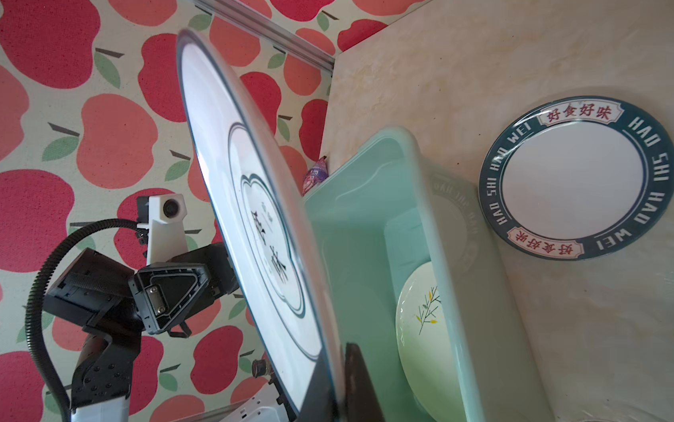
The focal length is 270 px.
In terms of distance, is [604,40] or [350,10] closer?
[604,40]

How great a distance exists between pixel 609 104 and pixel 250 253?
40.7 centimetres

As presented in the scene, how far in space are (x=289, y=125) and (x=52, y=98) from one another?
50.8 centimetres

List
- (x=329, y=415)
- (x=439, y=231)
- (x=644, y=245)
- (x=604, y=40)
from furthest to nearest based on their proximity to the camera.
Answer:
(x=604, y=40), (x=644, y=245), (x=439, y=231), (x=329, y=415)

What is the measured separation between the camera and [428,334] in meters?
0.439

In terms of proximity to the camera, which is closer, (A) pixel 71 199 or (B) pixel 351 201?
(B) pixel 351 201

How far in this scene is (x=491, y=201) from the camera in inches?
15.09

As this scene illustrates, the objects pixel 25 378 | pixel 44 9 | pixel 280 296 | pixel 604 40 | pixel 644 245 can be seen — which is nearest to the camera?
pixel 280 296

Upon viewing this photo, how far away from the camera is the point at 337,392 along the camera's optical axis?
73 mm

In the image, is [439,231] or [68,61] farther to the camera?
[68,61]

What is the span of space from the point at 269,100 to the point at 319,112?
0.555ft

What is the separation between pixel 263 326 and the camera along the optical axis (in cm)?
19.8

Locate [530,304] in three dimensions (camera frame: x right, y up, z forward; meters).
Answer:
(0.244, -0.109, 0.338)

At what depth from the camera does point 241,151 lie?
0.130m

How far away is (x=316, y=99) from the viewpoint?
2.822 feet

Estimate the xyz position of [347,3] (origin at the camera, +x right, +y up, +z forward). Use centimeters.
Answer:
(2.5, 43.5, 60.0)

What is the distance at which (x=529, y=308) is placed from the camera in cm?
33.9

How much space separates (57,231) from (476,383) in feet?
2.457

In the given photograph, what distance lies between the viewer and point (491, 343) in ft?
0.858

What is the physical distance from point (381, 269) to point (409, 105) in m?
0.311

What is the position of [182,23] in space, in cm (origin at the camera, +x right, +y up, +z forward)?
(-36.4, 41.1, 62.3)

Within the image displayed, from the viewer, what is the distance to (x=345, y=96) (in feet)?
2.407

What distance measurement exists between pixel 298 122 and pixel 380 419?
32.85 inches
